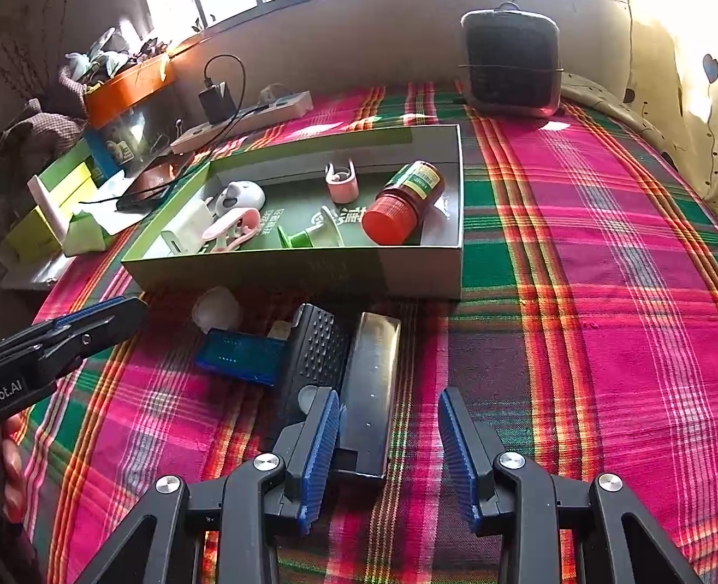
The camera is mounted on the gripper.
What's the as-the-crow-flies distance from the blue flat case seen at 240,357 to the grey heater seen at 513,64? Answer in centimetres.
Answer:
37.9 cm
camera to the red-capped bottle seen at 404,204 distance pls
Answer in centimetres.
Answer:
18.4 cm
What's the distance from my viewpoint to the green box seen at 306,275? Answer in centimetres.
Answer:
17.5 cm
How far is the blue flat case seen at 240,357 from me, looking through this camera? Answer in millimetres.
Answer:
154 mm
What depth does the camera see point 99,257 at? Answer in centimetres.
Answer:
32.4 cm
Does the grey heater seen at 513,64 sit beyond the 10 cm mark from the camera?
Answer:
yes
